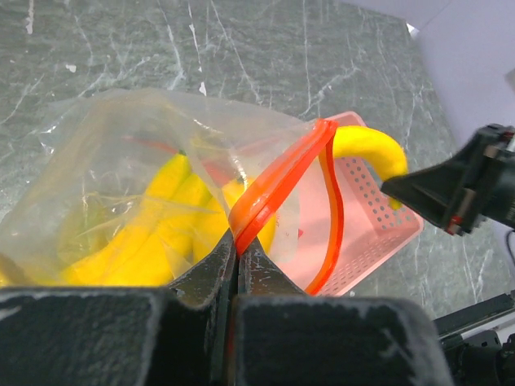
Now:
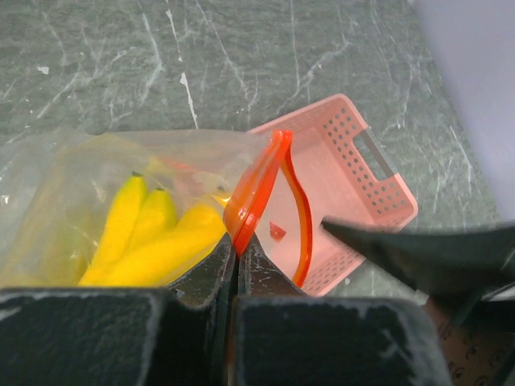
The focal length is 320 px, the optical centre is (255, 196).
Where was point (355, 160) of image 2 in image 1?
[363, 176]
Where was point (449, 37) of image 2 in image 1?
[448, 71]
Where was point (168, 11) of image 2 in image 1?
[191, 25]
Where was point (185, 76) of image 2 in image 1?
[204, 85]
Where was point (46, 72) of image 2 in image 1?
[73, 70]
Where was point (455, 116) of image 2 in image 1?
[454, 143]
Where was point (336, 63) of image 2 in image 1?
[344, 86]
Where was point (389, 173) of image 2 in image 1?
hidden
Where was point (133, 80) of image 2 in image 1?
[155, 84]
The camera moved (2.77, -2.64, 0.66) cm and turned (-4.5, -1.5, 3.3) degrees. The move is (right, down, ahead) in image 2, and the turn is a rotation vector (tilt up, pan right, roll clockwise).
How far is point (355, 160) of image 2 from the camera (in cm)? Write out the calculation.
Match in image 1: (363, 176)
Lens distortion: small
With the camera's turn undone = (363, 176) rotated by (4.5, 1.5, -3.3) degrees = (371, 144)
Disparity in x = 371 - 355 = 16 px
Pixels from centre = 371 - 255 = 116 px
Depth = (focal length * move right - pixels from centre * move ahead) / disparity = (320 * 2.77 - 116 * 0.66) / 16 = (886.4 - 76.56) / 16 = 809.84 / 16 = 50.6 cm
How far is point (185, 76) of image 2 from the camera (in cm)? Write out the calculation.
Match in image 1: (204, 85)
Lens distortion: small
With the camera's turn undone = (204, 85) rotated by (4.5, 1.5, -3.3) degrees = (204, 60)
Disparity in x = 204 - 185 = 19 px
Pixels from centre = 204 - 255 = -51 px
Depth = (focal length * move right - pixels from centre * move ahead) / disparity = (320 * 2.77 - (-51) * 0.66) / 19 = (886.4 - (-33.66)) / 19 = 920.06 / 19 = 48.4 cm
